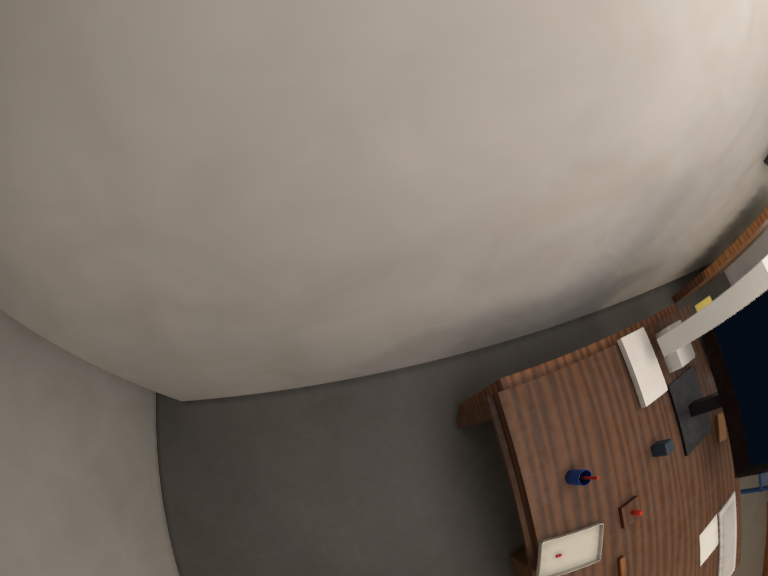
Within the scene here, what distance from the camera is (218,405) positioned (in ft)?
5.143

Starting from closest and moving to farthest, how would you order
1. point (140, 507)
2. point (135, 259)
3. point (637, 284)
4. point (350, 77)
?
point (350, 77) < point (135, 259) < point (140, 507) < point (637, 284)

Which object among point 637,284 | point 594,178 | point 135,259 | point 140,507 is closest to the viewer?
point 135,259

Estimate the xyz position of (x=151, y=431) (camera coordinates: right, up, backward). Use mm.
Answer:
(-1549, -956, -1386)

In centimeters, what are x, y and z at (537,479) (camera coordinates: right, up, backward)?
(49.9, -62.3, -73.5)

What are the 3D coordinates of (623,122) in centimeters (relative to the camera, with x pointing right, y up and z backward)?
(54.3, 37.5, -44.3)

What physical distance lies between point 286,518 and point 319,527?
0.193 meters

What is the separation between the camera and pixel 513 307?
49.48 inches

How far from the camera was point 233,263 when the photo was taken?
0.609 metres

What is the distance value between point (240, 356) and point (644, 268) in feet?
7.377

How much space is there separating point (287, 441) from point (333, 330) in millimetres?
933

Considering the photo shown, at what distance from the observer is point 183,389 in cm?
134.1

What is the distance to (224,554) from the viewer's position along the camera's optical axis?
1073mm

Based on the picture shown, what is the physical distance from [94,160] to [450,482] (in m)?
1.865

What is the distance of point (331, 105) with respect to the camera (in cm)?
36.7

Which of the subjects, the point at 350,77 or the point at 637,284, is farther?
the point at 637,284

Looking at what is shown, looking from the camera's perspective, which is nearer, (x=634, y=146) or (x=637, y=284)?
(x=634, y=146)

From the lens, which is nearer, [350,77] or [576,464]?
[350,77]

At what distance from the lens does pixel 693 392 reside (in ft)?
2.550

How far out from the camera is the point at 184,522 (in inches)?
45.07

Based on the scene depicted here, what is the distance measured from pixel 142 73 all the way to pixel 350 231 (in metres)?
0.492

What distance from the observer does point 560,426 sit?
819 millimetres

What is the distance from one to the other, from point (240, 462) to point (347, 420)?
2.346 feet
